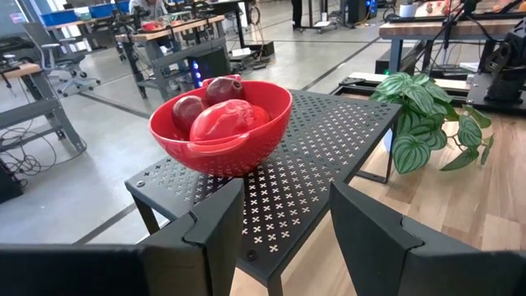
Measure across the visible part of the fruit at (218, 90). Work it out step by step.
Physical size ≈ 4.6 cm
Edges: (205, 93), (241, 86)
Apparent size = √((241 - 205)² + (93 - 86)²) = 37 px
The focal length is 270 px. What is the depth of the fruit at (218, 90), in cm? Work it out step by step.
Depth = focal length · physical size / apparent size = 270 · 4.6 / 37 = 33.6 cm
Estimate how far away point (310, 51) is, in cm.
495.7
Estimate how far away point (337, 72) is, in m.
3.717
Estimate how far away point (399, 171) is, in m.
0.412
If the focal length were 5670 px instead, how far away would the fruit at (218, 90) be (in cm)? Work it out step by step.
Depth = focal length · physical size / apparent size = 5670 · 4.6 / 37 = 704.9 cm
